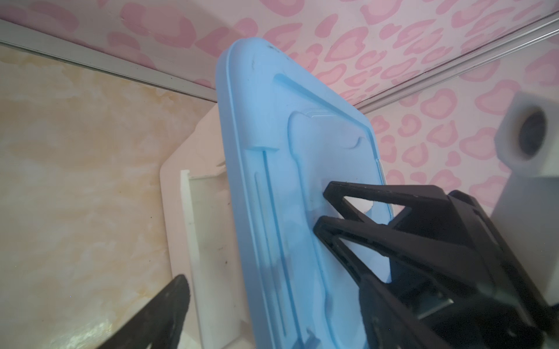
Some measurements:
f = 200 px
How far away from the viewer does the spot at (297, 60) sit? around 337 mm
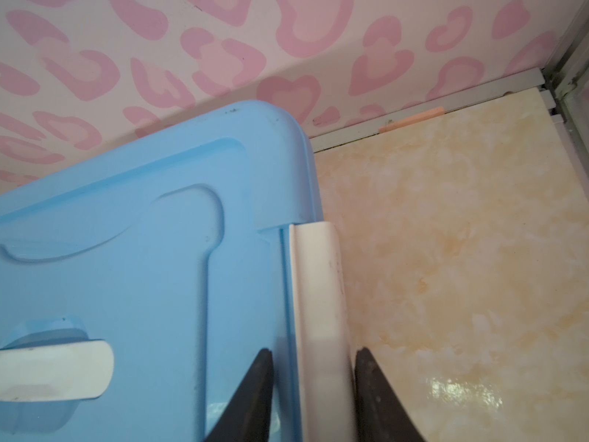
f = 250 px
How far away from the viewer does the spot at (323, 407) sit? around 80 mm
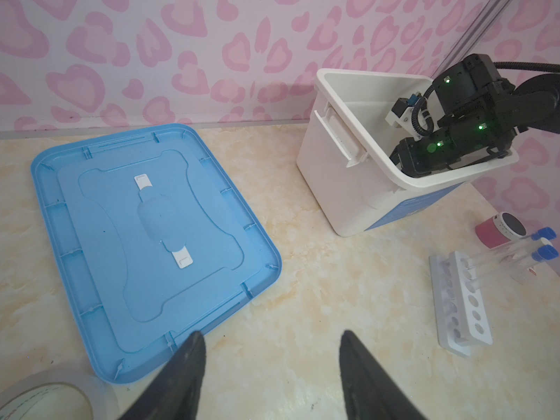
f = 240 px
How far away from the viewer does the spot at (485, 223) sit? around 550 mm
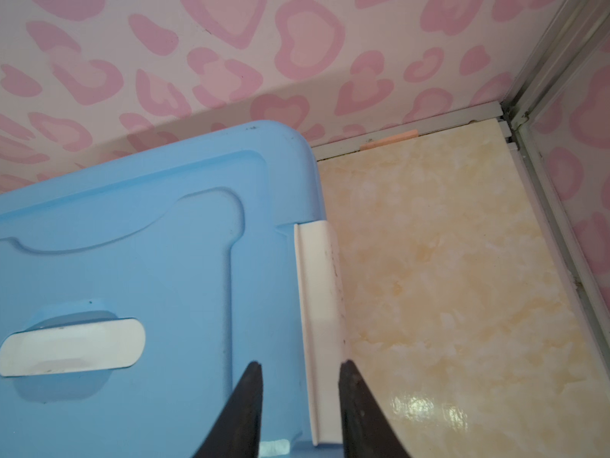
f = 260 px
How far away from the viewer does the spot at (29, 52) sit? around 223 mm
